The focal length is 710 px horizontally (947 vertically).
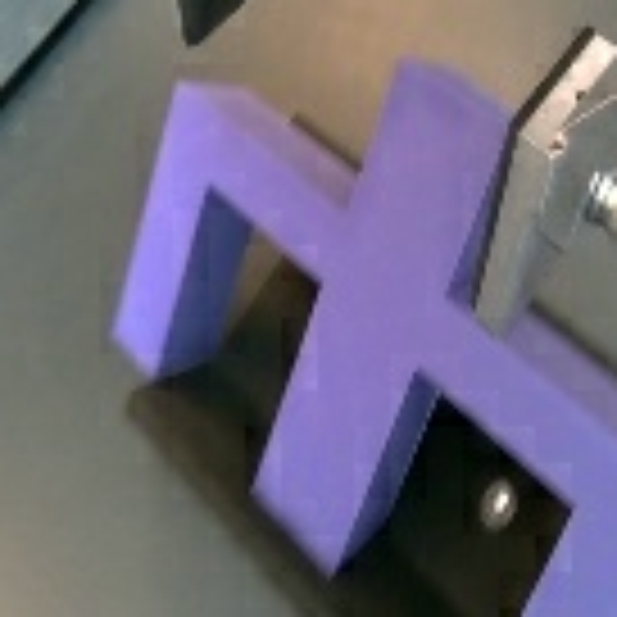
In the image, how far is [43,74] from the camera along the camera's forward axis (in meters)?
0.316

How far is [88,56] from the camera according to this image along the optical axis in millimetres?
315

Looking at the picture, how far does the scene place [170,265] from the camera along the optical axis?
0.699 feet

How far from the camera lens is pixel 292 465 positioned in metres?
0.196

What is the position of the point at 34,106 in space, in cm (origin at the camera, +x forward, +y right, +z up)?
(31.1, -12.2, 6.7)

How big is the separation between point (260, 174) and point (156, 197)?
3.8 centimetres

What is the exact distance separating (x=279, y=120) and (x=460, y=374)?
8.5 cm

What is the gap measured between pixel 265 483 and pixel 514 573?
0.250ft

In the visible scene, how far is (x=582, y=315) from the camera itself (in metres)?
0.238

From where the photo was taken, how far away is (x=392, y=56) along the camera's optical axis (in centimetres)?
28.7

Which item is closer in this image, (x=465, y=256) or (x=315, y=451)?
(x=465, y=256)

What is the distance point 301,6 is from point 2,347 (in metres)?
0.162

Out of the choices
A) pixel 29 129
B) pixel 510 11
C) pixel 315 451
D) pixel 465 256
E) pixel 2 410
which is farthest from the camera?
pixel 29 129

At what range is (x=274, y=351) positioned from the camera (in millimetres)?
244

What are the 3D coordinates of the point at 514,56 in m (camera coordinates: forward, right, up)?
(0.277, 0.081, 0.075)

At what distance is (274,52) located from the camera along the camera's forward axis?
0.978ft

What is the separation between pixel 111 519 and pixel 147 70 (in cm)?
14.7

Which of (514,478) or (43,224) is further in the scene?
(43,224)

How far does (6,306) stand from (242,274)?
9.6 cm

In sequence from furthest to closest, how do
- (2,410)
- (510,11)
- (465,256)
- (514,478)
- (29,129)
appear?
(29,129) > (510,11) > (2,410) > (514,478) > (465,256)

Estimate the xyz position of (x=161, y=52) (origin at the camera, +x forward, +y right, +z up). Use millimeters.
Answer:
(309, -65, 85)

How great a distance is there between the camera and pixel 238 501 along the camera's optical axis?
19.9cm

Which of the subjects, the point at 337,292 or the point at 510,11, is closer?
the point at 337,292
